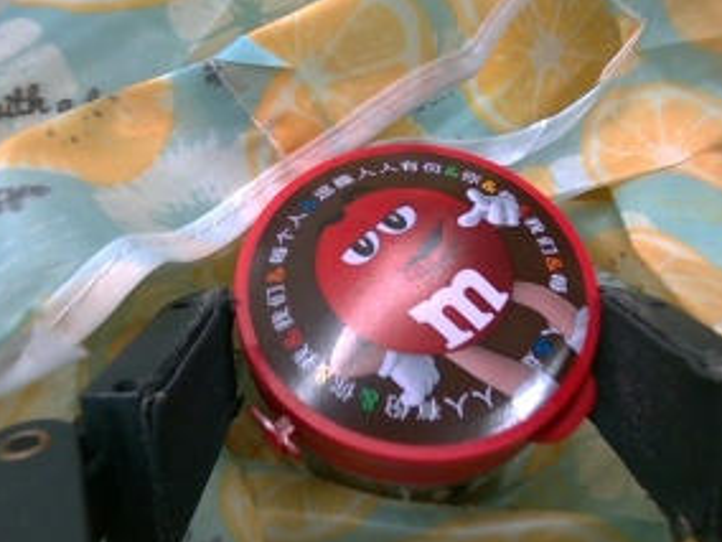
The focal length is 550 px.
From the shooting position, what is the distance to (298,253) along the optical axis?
3.72 inches

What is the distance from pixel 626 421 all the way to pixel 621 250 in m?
0.064

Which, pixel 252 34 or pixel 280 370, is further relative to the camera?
pixel 252 34

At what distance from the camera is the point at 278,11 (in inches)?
4.77

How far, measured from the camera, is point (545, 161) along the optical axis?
13.7 cm

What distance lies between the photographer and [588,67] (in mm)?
153

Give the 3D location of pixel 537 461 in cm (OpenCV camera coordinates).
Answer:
(3.3, 3.6, 10.3)

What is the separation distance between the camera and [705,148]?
0.149 metres

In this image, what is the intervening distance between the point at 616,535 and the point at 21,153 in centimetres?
12.2

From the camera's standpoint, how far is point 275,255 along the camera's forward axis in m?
0.089

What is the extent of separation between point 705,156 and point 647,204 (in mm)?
29

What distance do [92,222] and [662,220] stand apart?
124 mm

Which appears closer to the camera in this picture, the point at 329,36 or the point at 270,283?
the point at 270,283

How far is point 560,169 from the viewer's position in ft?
0.449

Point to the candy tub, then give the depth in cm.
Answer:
(415, 311), 8.0 cm

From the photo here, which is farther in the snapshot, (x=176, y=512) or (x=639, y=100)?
(x=639, y=100)

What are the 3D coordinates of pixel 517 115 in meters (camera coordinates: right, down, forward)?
(0.044, -0.044, 0.156)

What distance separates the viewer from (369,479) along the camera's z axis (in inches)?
3.65
